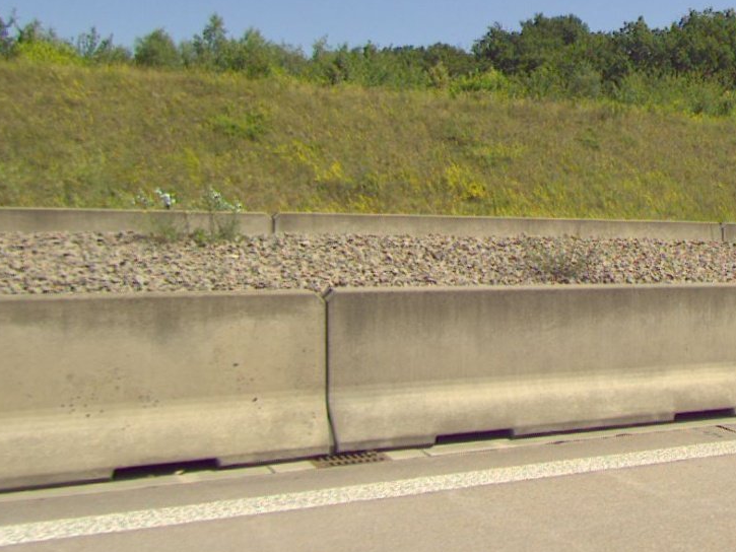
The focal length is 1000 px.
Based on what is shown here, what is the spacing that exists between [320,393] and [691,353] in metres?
3.04

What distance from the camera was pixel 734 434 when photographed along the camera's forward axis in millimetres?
6786

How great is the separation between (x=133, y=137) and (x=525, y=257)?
2508 cm

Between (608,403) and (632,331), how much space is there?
1.99ft

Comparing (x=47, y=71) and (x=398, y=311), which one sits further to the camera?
(x=47, y=71)

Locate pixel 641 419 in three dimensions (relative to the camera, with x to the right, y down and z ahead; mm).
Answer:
(2056, 1053, 7375)

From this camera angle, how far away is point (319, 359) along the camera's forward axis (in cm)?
675

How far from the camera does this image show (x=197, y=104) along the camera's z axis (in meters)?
35.1

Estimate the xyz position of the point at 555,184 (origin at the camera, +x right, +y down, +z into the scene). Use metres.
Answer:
(6.87, -3.23, 36.07)

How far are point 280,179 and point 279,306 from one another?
2618 cm

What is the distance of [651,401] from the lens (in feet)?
24.5

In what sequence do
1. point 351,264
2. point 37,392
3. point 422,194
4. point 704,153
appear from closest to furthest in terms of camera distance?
point 37,392 → point 351,264 → point 422,194 → point 704,153

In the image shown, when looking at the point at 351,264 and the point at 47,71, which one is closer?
the point at 351,264

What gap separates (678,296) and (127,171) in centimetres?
2534

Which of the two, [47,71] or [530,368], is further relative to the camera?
[47,71]

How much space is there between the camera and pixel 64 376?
6.18 meters

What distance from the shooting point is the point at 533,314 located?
727 centimetres

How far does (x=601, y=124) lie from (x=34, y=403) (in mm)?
37211

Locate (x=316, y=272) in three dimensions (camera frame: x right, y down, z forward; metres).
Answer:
(-0.39, -0.04, 8.34)

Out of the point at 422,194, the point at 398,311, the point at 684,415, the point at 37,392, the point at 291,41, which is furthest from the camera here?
the point at 291,41

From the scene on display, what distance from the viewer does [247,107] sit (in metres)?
35.3

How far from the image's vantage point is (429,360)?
7.00 meters

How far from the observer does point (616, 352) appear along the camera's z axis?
7505 mm
